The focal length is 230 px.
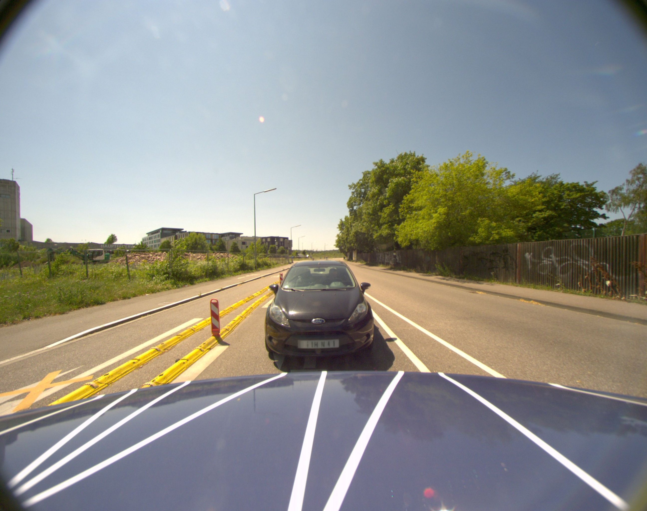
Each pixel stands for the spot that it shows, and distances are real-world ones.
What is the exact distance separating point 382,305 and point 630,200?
239ft

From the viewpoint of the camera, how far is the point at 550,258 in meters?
9.49

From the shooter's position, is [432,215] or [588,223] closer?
[432,215]

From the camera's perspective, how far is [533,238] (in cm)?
4789

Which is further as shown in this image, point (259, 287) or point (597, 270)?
point (259, 287)

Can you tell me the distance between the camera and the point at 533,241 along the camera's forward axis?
4782 cm

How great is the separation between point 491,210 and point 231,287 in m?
15.5

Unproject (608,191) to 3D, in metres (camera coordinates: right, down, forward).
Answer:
(61.88, -14.62, 49.59)

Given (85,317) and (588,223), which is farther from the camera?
(588,223)

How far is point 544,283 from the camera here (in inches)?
383

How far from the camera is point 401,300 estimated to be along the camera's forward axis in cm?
866

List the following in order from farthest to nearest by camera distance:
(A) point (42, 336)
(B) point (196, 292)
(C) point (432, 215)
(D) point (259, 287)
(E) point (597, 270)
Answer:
(C) point (432, 215), (D) point (259, 287), (B) point (196, 292), (E) point (597, 270), (A) point (42, 336)

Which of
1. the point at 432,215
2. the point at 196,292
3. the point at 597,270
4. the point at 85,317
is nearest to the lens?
the point at 85,317

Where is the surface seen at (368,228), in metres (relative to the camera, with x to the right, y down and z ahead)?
(4.71, -3.22, 24.69)

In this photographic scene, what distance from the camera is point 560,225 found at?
2026 inches

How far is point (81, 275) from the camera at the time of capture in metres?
13.7

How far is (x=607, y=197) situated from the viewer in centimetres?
4994

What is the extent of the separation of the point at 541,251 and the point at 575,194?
51.6 m

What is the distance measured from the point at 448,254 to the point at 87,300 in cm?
1891

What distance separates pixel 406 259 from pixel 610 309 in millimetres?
16381

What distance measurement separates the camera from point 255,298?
29.7ft

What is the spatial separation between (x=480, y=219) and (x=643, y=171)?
6403 cm

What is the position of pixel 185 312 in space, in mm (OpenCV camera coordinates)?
(-4449, 1738, 7250)
